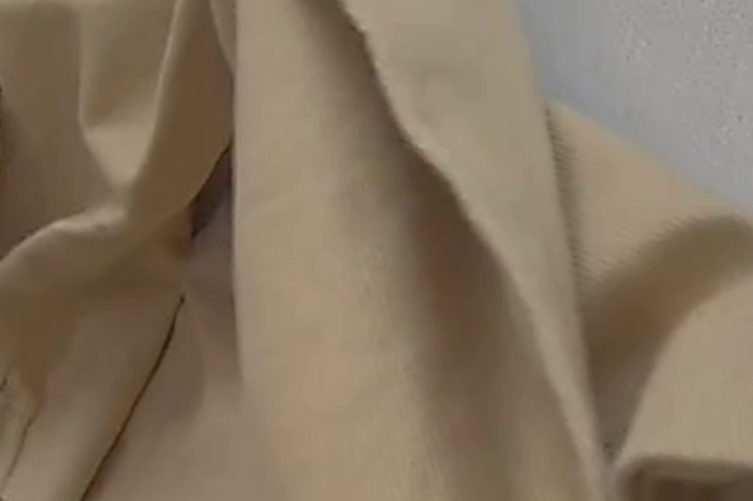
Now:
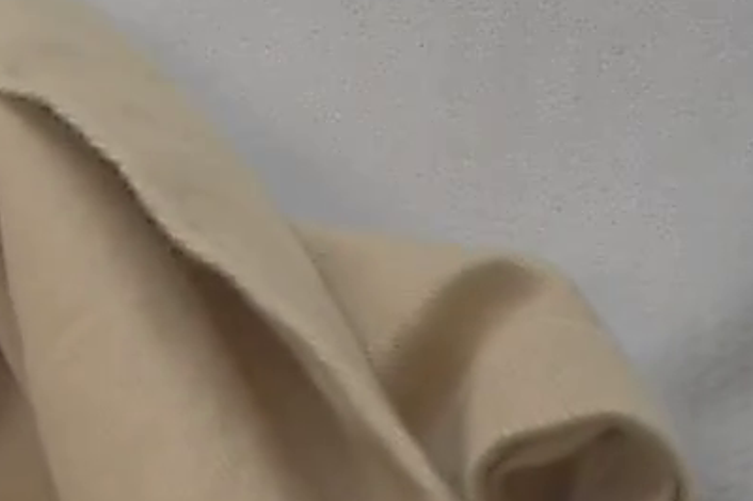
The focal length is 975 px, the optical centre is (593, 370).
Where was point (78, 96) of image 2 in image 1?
moved
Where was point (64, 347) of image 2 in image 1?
moved
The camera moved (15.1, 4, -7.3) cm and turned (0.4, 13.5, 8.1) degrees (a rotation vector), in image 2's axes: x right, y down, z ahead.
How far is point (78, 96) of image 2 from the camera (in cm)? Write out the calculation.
Same point in image 1: it moved, so can't triangulate
Depth: about 8.8 cm
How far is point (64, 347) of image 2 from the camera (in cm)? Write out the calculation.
Same point in image 1: it moved, so can't triangulate
Depth: about 8.6 cm
